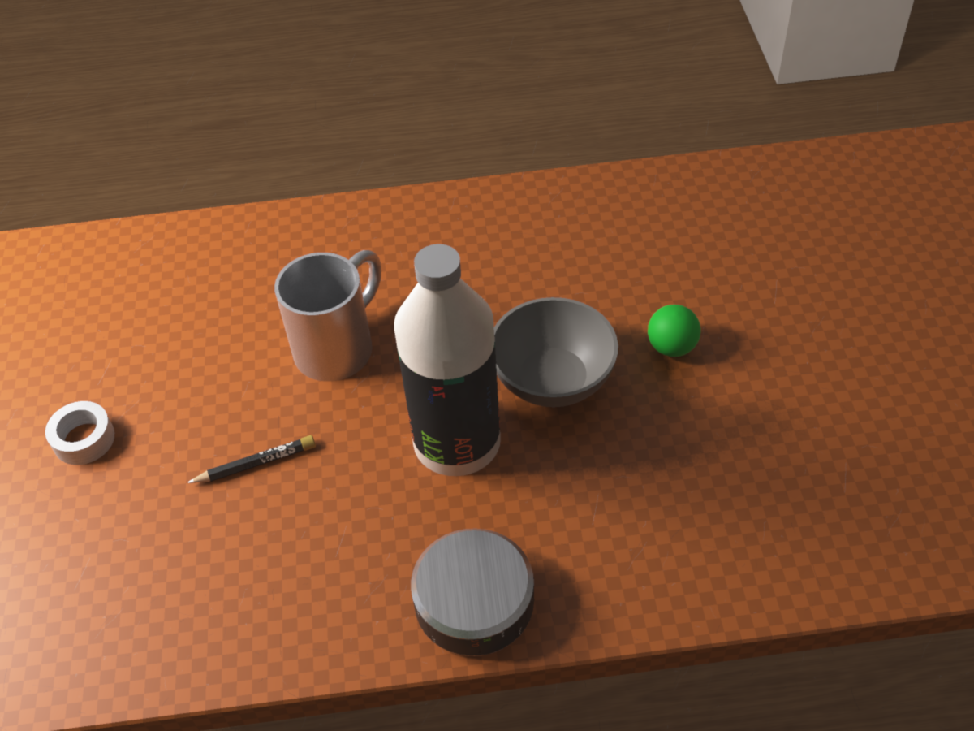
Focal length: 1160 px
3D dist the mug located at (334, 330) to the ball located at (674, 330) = 26.9 centimetres
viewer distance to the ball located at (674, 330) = 92.3 centimetres
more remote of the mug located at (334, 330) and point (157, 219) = Point (157, 219)
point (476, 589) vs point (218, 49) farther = Point (218, 49)
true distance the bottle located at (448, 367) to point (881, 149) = 55.1 centimetres
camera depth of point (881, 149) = 110.1 centimetres
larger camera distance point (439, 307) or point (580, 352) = Point (580, 352)
